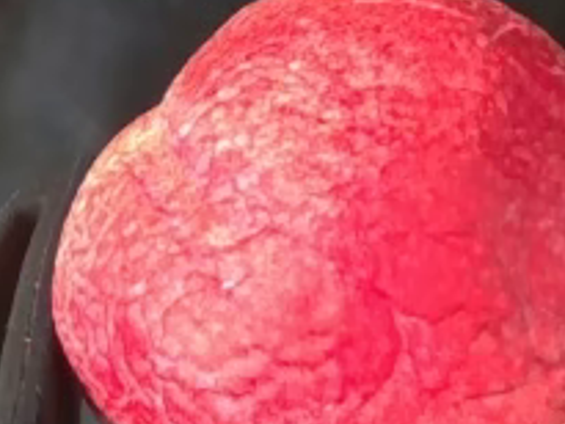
Prompt: Estimate the distance that separates pixel (395, 183) and pixel (511, 235). Report lengths in cm.
Response: Around 1.1 cm, point to point.

Prompt: What's the distance to the red peach near (359, 262) from the camera position in cm?
Response: I'd say 7.9 cm.

Prompt: What is the Euclidean distance between the red peach near (359, 262) and pixel (312, 94) in cm?
Response: They're about 1.7 cm apart.

Prompt: Is the separation between pixel (312, 94) and the camera under 13 cm?
Response: Yes

Prompt: Find the depth of pixel (467, 6). Report lengths in cm.
Response: About 9.3 cm from the camera.

